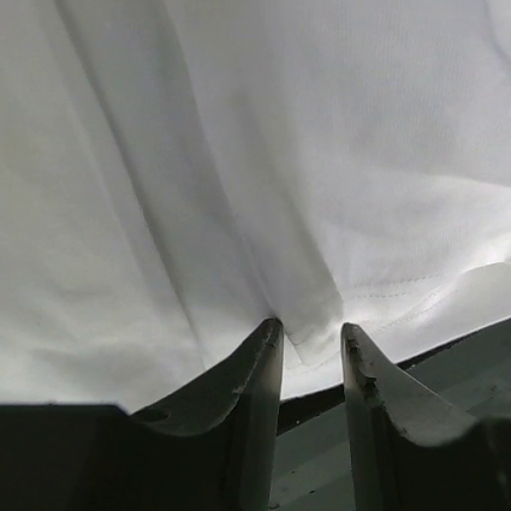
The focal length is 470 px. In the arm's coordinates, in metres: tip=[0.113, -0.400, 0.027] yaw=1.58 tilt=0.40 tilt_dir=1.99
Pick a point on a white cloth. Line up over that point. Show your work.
White cloth: pixel (176, 164)
Going straight down, the gripper lands at: (307, 326)
Error right in the image ≈ -0.029 m
Error up in the image ≈ 0.060 m
Image right, in the arm's axes = (cos(yaw), sin(yaw)) = (cos(1.58), sin(1.58)) = (-0.009, 1.000)
Image up, in the arm's axes = (-sin(yaw), cos(yaw)) = (-1.000, -0.009)
Move = error right × image right + error up × image up = -0.029 × (-0.009, 1.000) + 0.060 × (-1.000, -0.009) = (-0.060, -0.030) m
Goal = tip + move = (0.113, -0.400) + (-0.060, -0.030) = (0.053, -0.430) m
Distance to move = √((-0.060)² + (-0.030)²) = 0.067 m
Lined up already (within 0.02 m)? 0.067 ≥ 0.02, so no
